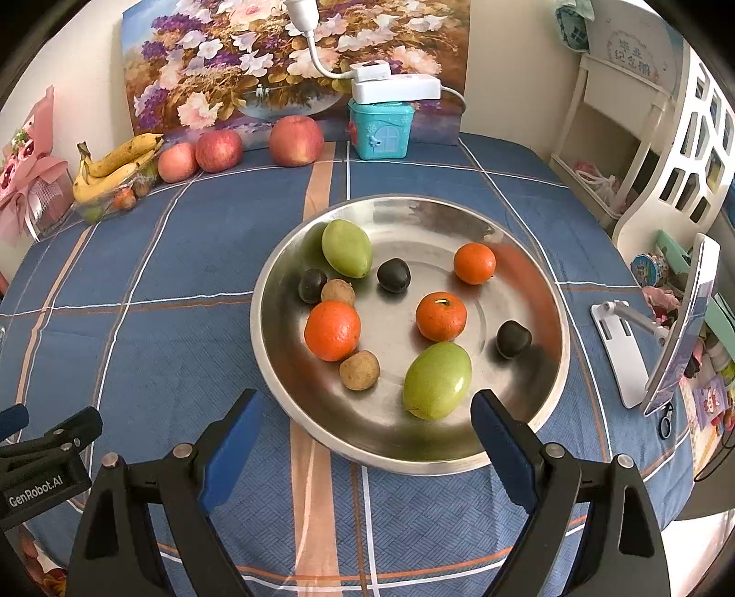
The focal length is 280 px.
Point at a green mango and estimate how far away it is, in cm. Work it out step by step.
Location: (437, 380)
Edges: (409, 366), (465, 394)
Apparent span = √((465 - 409)² + (394 - 366)²) = 63 px
Real span ≈ 3.6 cm
Distance from the camera = focal length × real span / apparent span = 280 × 3.6 / 63 = 16.0 cm
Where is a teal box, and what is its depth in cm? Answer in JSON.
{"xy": [379, 127], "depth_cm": 30.1}
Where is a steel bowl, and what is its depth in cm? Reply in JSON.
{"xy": [368, 428], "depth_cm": 16.0}
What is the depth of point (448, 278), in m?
0.23
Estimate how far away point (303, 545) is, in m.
0.12
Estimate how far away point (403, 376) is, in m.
0.18
